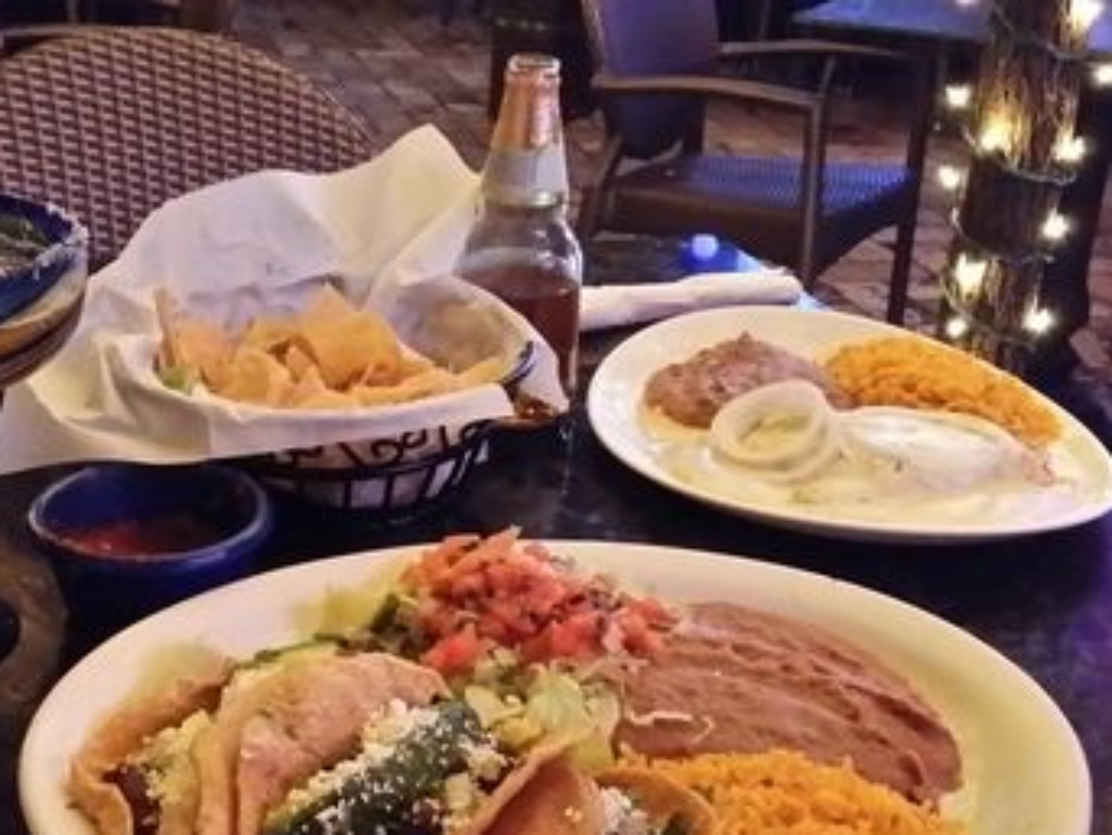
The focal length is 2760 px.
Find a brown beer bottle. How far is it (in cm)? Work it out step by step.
Position in the image: (528, 212)
Edge pixels: (518, 56), (564, 388)
Size in pixels = √((564 - 518)² + (388 - 56)²) = 335 px
Real size ≈ 18.4 cm
Distance = focal length · real size / size in pixels = 2760 · 18.4 / 335 = 151.6 cm
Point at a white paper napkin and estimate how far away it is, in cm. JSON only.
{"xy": [245, 277], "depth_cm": 153.9}
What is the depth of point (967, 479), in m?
1.46
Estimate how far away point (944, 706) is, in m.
1.27
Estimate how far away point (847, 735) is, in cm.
121.4
